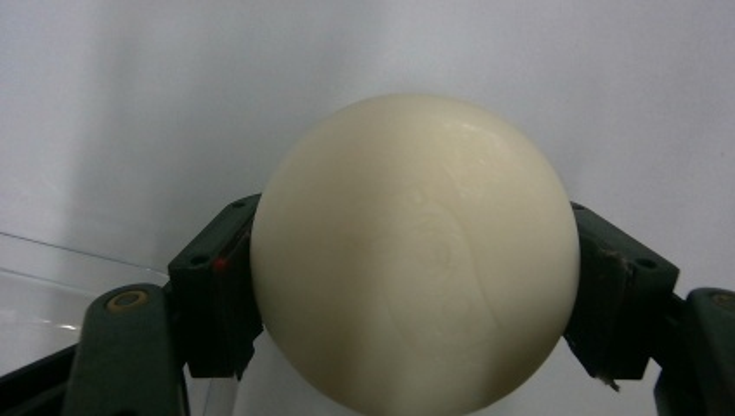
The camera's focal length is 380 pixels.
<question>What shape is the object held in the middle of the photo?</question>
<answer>Round, like a ball</answer>
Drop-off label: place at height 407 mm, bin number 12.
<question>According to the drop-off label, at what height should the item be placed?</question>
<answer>The item should be placed at a height of 407 mm.</answer>
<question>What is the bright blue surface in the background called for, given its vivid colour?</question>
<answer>It isn't bright blue; it's pale greyish white.</answer>
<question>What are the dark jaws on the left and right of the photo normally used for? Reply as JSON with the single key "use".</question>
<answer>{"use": "gripping and holding objects"}</answer>
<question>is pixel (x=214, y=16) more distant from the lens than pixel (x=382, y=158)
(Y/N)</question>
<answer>Y</answer>
